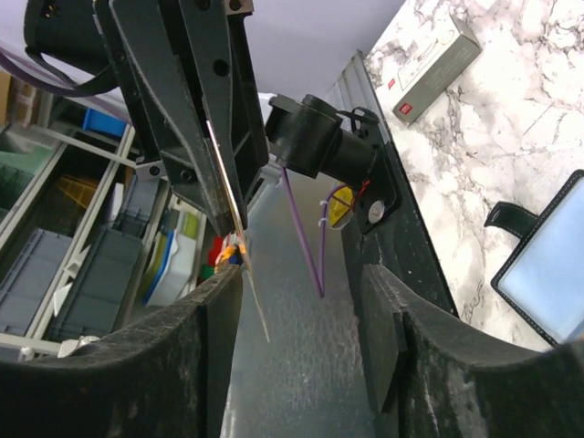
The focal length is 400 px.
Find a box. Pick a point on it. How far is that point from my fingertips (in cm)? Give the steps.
Where the fingertips would meet: pixel (303, 270), depth ≈ 14.9 cm
Box: pixel (448, 50), depth ≈ 41.0 cm
Forward = object depth − fingertip depth = 41.0 − 14.9 = 26.1 cm
Right of the fingertips ≈ 13.9 cm
Down from the fingertips ≈ -19.7 cm
Total distance = √(forward² + right² + down²) = √(26.1² + 13.9² + (-19.7)²) = 35.5 cm
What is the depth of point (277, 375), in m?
0.57
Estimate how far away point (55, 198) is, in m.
2.29
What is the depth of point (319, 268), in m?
0.56
